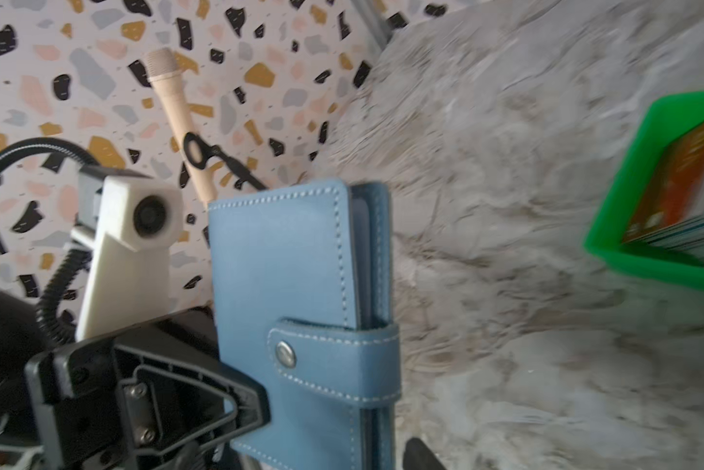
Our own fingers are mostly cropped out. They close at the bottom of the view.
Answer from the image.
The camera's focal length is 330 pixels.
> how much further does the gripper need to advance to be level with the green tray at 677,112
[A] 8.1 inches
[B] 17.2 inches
A
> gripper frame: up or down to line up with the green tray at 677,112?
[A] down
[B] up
B
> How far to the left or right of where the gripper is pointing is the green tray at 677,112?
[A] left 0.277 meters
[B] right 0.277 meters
B
